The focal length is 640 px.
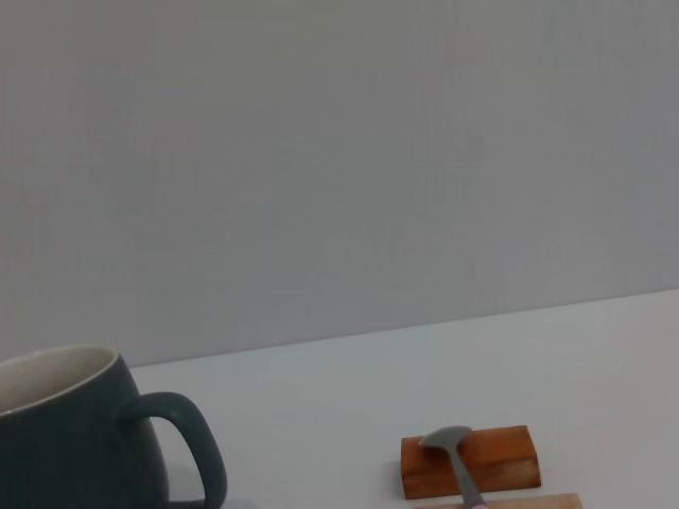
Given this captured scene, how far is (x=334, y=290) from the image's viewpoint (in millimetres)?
516

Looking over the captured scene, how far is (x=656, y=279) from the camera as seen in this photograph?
0.502 meters

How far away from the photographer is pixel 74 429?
0.244 metres

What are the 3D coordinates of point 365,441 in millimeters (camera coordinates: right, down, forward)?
(10, 102, 353)

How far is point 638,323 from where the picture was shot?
0.450 m

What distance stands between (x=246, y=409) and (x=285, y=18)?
270mm

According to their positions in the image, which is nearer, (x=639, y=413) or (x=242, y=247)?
(x=639, y=413)

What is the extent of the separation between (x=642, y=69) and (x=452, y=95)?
13.3 centimetres

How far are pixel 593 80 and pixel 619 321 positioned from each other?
0.173 meters

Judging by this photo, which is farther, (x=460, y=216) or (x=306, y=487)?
(x=460, y=216)

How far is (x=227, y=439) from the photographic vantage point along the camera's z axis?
384mm

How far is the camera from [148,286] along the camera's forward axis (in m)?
0.522

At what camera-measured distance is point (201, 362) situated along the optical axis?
52.9cm

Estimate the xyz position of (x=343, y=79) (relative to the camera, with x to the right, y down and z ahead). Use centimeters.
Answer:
(-0.3, -12.8, 46.5)

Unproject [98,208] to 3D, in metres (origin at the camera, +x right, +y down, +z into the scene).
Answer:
(-0.193, -0.037, 0.503)

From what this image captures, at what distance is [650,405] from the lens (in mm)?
340

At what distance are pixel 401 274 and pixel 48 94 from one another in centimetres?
29.7

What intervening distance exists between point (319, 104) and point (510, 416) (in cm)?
25.6

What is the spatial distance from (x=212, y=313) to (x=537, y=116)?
29.5 centimetres

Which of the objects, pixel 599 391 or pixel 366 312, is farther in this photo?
pixel 366 312

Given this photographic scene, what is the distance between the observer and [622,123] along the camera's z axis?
0.469 metres
